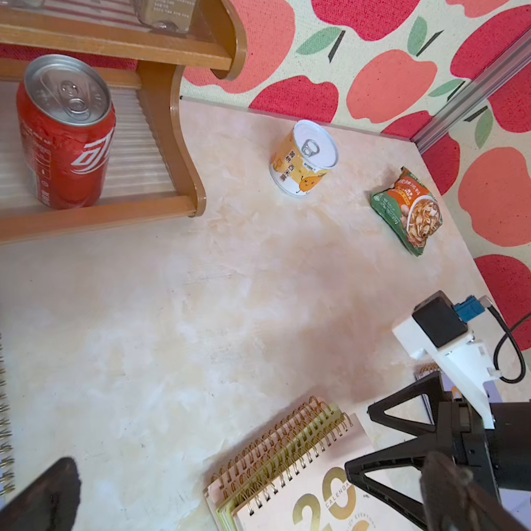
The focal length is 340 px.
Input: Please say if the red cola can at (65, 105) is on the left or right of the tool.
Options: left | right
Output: left
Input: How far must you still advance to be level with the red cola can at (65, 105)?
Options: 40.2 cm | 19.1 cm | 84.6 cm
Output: 19.1 cm
